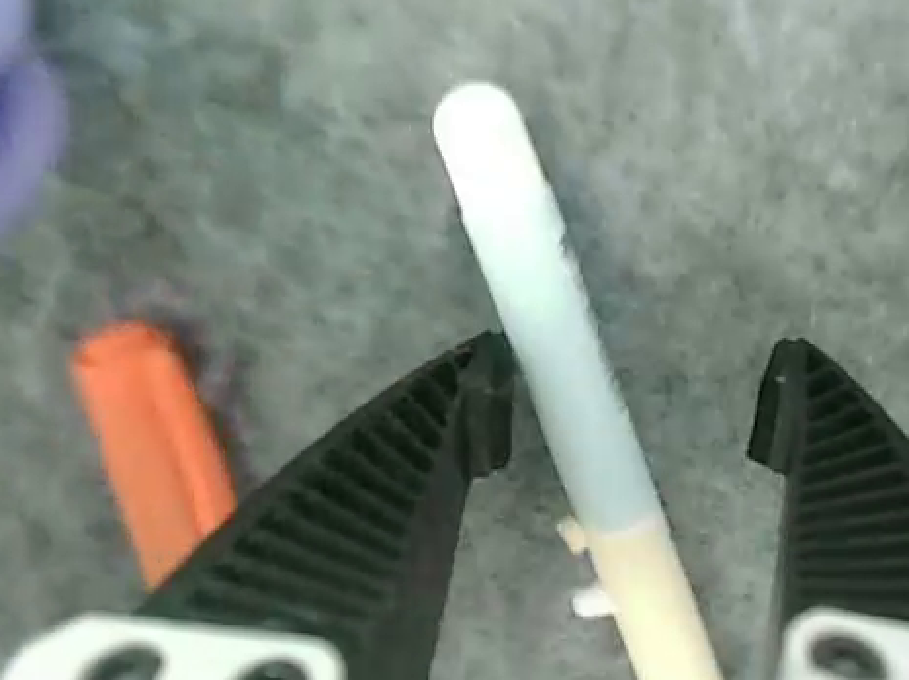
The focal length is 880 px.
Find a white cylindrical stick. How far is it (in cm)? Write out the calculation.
Position in the image: (503, 194)
Edges: (534, 406), (613, 378)
Size in the image = sqrt((613 - 534)**2 + (406 - 378)**2) = 84 px
Physical size ~ 1.1 cm
Distance = focal length * physical size / size in the image = 880 * 1.1 / 84 = 11.5 cm
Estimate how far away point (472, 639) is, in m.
0.136
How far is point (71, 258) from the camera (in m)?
0.117
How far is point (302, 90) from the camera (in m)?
0.113
